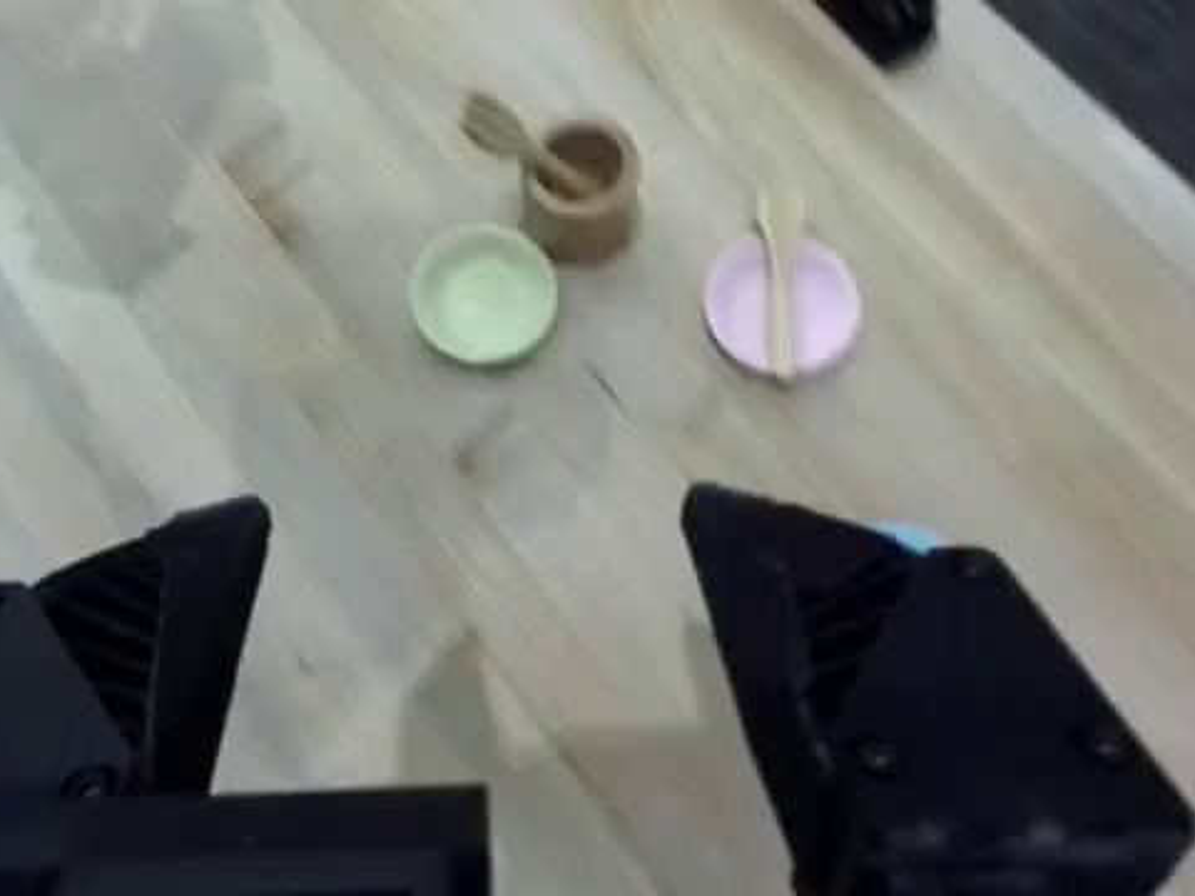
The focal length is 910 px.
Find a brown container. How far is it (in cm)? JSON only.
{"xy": [583, 227], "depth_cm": 46.0}
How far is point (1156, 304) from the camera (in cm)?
47.3
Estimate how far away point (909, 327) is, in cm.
47.9
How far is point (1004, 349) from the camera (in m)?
0.473
